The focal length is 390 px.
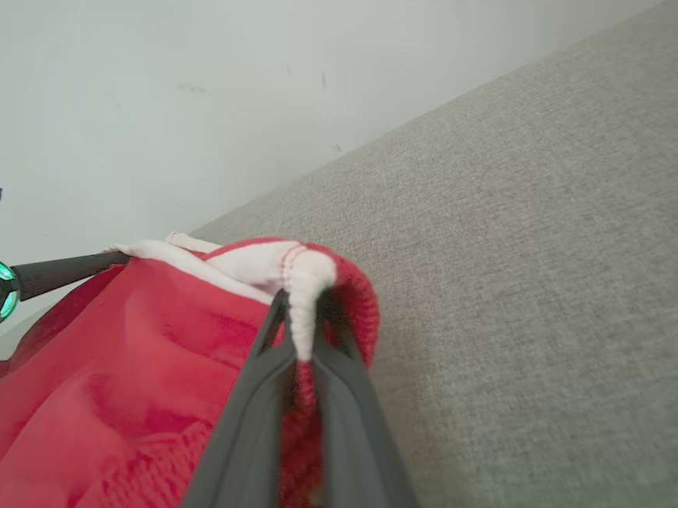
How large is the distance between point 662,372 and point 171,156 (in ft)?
1.955

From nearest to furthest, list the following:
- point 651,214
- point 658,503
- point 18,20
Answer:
point 658,503 → point 651,214 → point 18,20

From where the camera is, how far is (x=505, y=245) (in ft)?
0.449

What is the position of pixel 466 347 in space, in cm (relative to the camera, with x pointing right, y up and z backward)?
(3.7, -2.7, -11.6)

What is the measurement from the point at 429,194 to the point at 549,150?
0.051 meters

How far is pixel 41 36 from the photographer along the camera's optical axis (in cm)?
44.4

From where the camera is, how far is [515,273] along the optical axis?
126 millimetres

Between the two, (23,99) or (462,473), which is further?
(23,99)

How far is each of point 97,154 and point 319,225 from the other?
0.513 metres

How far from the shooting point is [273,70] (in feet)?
1.572

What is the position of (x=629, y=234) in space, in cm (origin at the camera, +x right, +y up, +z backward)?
(8.5, 0.6, -11.7)

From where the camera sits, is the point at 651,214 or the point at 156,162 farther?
the point at 156,162

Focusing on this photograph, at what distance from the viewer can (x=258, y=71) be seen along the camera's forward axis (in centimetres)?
47.9

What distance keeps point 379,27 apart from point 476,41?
11.8cm

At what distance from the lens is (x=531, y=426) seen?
0.310 ft

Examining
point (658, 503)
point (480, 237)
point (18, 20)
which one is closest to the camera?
point (658, 503)

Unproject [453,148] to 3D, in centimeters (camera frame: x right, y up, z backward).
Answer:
(5.9, 5.5, -20.4)

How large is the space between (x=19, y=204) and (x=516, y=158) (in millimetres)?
774

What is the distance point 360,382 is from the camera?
7.2cm

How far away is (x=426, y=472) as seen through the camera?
3.85 inches

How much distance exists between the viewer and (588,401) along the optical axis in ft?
0.303

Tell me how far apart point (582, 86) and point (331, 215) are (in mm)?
139

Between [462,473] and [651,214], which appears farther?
[651,214]
